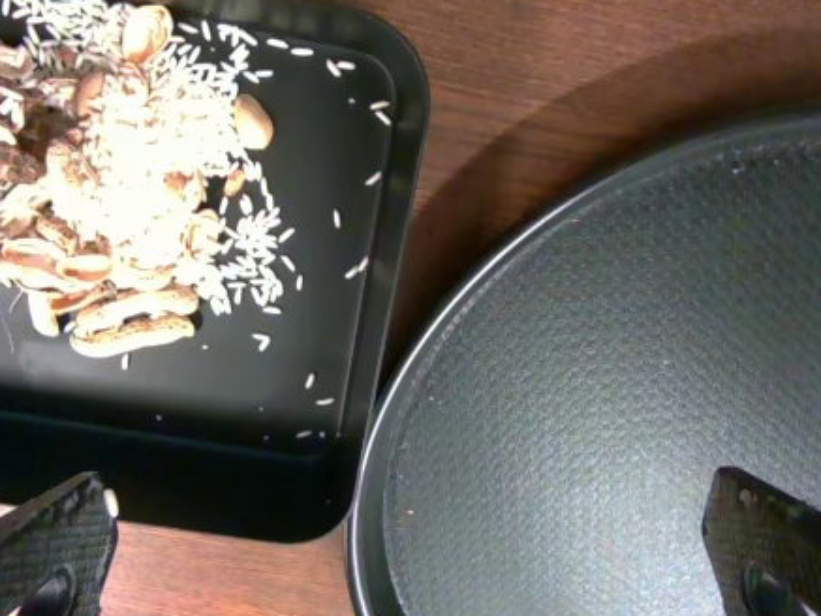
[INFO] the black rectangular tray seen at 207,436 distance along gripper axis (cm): 13.4
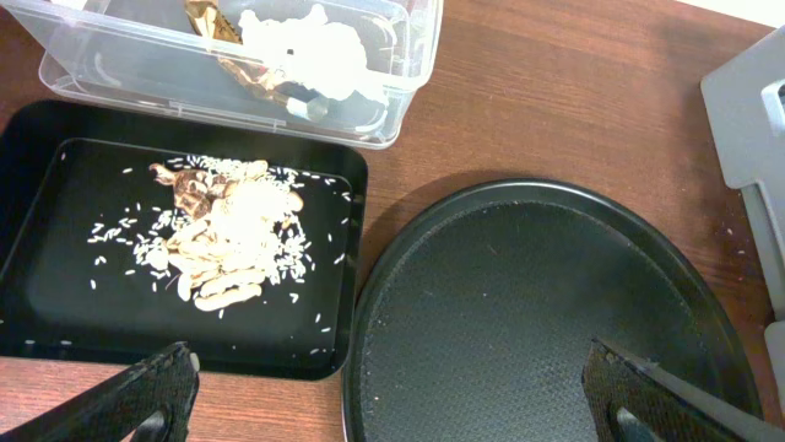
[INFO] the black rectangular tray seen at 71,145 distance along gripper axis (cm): 25.6
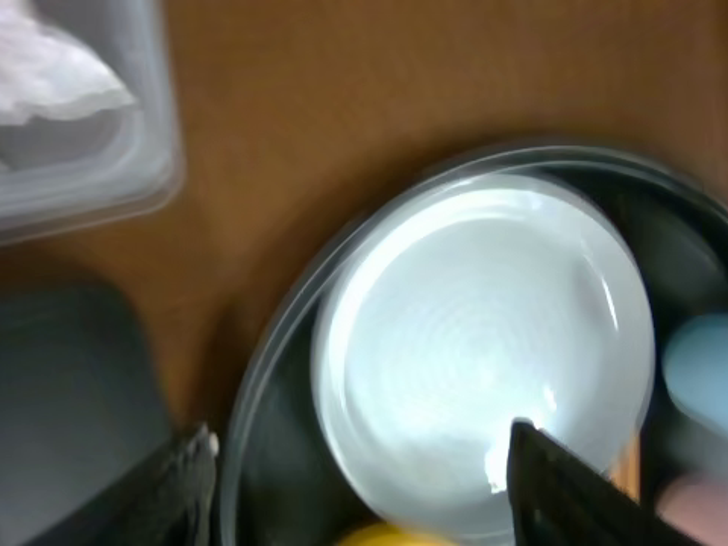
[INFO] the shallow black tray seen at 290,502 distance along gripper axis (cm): 10.4
